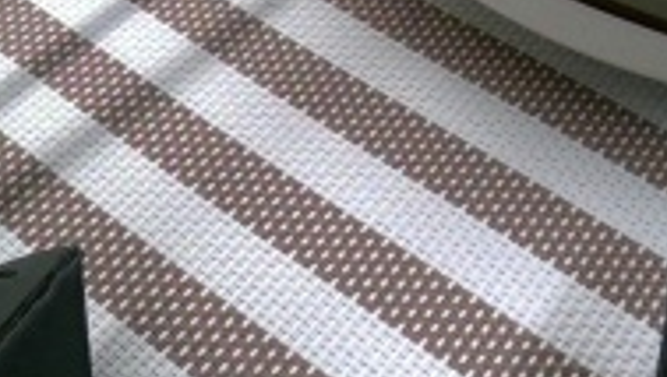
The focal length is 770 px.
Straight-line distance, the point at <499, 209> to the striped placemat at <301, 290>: 0.033 meters.
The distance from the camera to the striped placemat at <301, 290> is 0.108 meters.
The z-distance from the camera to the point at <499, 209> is 0.117 meters.
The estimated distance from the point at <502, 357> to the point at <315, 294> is 0.027 meters.
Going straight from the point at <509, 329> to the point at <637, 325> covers 0.018 meters.
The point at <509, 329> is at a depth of 0.106 meters.
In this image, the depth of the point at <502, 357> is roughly 0.104 meters.
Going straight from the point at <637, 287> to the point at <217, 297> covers 0.060 meters.
